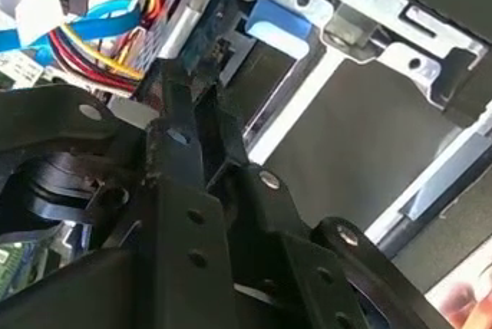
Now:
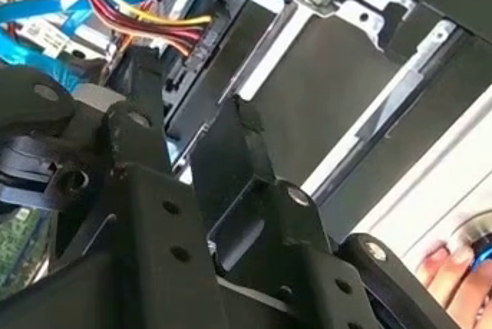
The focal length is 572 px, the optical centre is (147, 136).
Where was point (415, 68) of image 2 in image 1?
[481, 130]
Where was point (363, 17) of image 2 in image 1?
[414, 64]
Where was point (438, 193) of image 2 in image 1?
hidden
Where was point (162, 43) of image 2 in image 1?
hidden
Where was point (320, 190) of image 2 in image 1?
hidden
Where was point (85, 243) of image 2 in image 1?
on the gripper
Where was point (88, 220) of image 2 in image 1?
on the gripper
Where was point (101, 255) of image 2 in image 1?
on the gripper
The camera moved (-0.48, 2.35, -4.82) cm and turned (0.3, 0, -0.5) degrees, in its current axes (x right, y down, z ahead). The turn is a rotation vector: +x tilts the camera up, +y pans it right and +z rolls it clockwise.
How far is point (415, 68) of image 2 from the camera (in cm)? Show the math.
Same point in image 1: (481, 130)
Lens distortion: small
Corrected for the turn = (481, 130) rotated by (-0.3, 0, 0.5) degrees = (481, 136)
Parallax in y = 136 − 68 = 68 px
Pixels from centre = 136 − 136 = 0 px
Depth = (focal length × move down − pixels from centre × move ahead) ÷ parallax = (572 × 2.35 − 0 × (-4.82)) ÷ 68 = (1344.2 − 0) ÷ 68 = 1344.2 ÷ 68 = 19.8 cm
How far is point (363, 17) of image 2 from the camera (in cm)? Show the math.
Same point in image 1: (414, 64)
Lens distortion: small
Corrected for the turn = (414, 64) rotated by (-0.3, 0, 0.5) degrees = (414, 69)
Parallax in y = 69 − 17 = 52 px
Pixels from centre = 69 − 136 = -67 px
Depth = (focal length × move down − pixels from centre × move ahead) ÷ parallax = (572 × 2.35 − (-67) × (-4.82)) ÷ 52 = (1344.2 − 322.94) ÷ 52 = 1021.26 ÷ 52 = 19.6 cm
